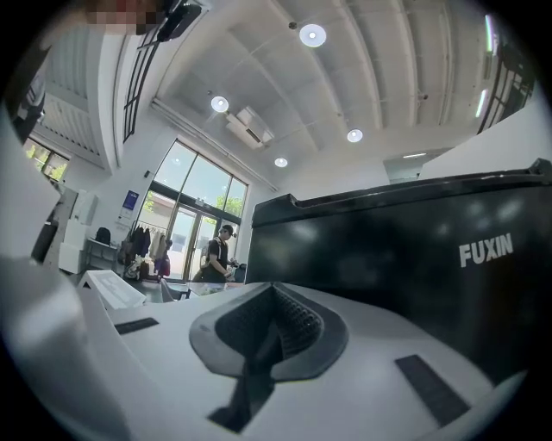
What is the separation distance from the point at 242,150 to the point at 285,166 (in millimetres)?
2260

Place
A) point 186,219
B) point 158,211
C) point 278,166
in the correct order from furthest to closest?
point 278,166
point 186,219
point 158,211

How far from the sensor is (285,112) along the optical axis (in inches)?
147.20

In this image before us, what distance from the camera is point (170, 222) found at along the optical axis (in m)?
3.24

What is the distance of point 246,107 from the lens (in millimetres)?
3253

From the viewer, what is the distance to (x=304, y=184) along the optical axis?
5.39 m

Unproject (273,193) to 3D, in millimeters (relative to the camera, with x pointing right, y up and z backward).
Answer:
(-57, 1271, -6349)

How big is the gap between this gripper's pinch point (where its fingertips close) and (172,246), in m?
4.44

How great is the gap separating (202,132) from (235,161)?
169.0cm

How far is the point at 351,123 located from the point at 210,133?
16.488 ft

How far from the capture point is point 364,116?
130.11 inches

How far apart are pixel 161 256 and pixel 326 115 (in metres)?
6.59

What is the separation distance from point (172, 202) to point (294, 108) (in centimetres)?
496.8

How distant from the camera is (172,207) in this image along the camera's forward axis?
3387 mm

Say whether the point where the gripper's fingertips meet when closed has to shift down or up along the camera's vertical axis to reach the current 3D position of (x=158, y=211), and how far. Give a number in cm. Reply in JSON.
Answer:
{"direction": "up", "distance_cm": 27.2}

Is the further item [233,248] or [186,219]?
[233,248]

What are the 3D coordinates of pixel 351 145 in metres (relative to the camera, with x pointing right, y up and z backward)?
(3.007, 2.880, -4.299)

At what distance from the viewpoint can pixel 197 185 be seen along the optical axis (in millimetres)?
4070

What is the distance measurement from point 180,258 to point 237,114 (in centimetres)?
490.2

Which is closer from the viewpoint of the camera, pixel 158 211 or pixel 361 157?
pixel 158 211

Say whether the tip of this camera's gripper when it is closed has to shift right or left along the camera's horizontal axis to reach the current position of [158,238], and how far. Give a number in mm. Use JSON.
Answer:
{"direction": "left", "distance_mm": 2951}

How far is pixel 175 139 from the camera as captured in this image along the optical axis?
331.3 cm

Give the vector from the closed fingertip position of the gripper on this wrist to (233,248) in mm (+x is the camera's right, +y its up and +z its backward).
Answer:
(-1585, -1076, -4680)

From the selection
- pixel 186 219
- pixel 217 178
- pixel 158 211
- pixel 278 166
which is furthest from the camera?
pixel 278 166

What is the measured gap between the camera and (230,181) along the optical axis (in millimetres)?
5189

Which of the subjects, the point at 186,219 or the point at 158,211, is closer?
the point at 158,211

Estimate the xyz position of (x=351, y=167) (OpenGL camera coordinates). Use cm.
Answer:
(284.5, 192.1, -425.8)
